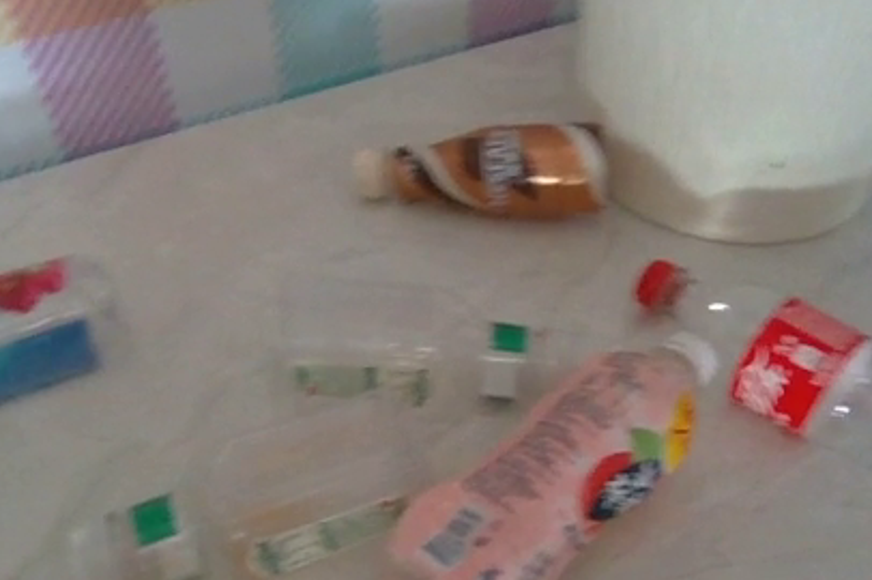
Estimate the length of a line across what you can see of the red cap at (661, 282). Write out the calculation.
Physical size ≈ 3.0 cm
Edges: (647, 307), (673, 263)
Size in the image = √((673 − 647)² + (307 − 263)²) = 51 px
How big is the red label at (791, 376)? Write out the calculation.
Physical size ≈ 6.1 cm
Edges: (767, 417), (828, 316)
Size in the image = √((828 − 767)² + (417 − 316)²) = 118 px
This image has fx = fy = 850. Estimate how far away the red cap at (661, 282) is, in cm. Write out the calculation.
Distance from the camera = focal length × physical size ÷ size in the image = 850 × 3.0 ÷ 51 = 50.0 cm
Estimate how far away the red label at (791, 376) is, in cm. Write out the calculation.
Distance from the camera = focal length × physical size ÷ size in the image = 850 × 6.1 ÷ 118 = 43.9 cm
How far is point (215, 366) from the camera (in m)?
0.486
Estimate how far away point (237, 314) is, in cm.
51.2
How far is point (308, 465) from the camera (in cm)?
38.9
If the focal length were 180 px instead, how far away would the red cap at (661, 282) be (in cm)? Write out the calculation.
Distance from the camera = focal length × physical size ÷ size in the image = 180 × 3.0 ÷ 51 = 10.6 cm
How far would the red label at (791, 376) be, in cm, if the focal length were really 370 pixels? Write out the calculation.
Distance from the camera = focal length × physical size ÷ size in the image = 370 × 6.1 ÷ 118 = 19.1 cm
